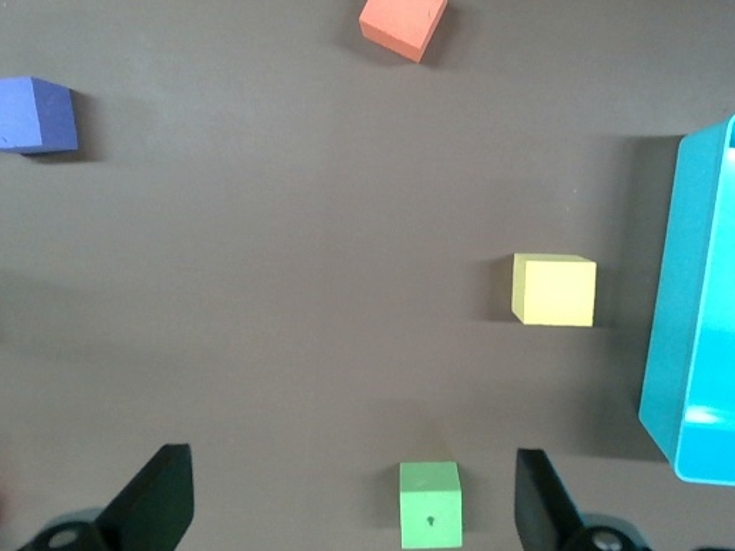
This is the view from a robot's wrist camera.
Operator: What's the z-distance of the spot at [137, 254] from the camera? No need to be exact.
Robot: 58 centimetres
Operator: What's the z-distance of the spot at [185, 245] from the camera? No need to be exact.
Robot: 57 centimetres
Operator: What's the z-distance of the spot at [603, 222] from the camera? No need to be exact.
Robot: 54 centimetres
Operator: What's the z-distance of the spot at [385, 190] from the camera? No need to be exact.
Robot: 55 centimetres
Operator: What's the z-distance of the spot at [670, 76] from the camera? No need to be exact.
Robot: 51 centimetres
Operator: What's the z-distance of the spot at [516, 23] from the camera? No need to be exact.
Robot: 51 centimetres
